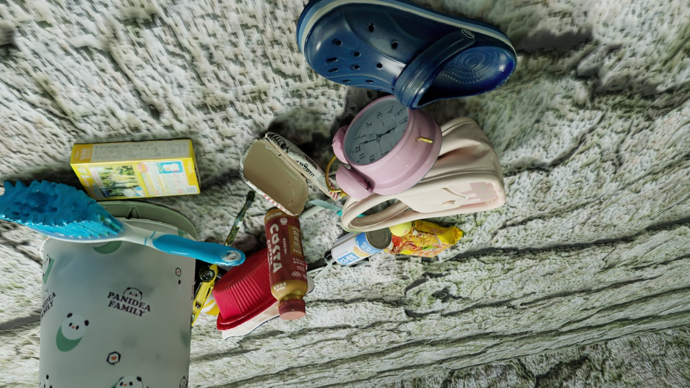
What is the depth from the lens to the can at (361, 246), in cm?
88.3
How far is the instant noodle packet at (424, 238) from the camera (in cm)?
95.9
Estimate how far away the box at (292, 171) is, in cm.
66.2
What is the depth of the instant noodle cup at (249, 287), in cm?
87.7
